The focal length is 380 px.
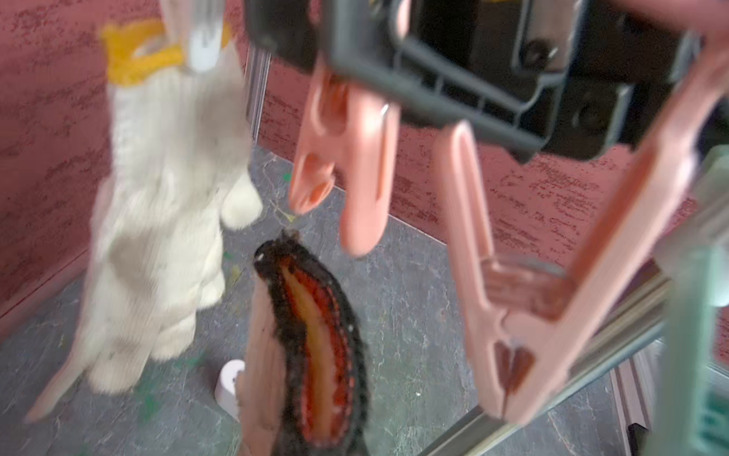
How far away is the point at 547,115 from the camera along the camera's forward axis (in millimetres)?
106

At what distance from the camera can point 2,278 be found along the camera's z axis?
366 mm

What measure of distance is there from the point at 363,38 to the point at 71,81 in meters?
0.408

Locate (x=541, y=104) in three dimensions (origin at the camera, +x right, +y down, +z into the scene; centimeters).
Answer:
(4.7, -3.2, 10.5)

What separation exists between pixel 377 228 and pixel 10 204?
16.73 inches

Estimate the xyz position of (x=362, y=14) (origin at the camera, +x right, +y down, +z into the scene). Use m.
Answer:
(0.000, -0.033, 0.058)

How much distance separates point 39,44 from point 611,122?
16.02 inches

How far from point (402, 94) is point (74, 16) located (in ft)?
1.273

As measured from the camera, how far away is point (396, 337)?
1.821 feet

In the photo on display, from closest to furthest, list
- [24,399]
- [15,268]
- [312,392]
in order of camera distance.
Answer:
[312,392] → [24,399] → [15,268]

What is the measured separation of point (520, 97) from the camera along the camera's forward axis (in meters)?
0.100

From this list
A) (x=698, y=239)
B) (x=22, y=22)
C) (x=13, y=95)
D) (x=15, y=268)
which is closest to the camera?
(x=698, y=239)

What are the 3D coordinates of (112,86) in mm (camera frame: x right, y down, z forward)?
(-58, -30, 78)

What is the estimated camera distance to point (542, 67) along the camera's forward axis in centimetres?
10.0

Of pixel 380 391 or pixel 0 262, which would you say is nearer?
pixel 0 262

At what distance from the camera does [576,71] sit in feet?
0.349

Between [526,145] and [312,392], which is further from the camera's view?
[526,145]

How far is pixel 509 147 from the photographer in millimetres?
102

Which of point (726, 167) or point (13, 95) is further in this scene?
point (13, 95)

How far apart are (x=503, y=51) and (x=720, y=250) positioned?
0.368 feet

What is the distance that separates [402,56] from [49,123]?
41.3 centimetres

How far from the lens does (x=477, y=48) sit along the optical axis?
0.100 meters

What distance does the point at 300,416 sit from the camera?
0.081m
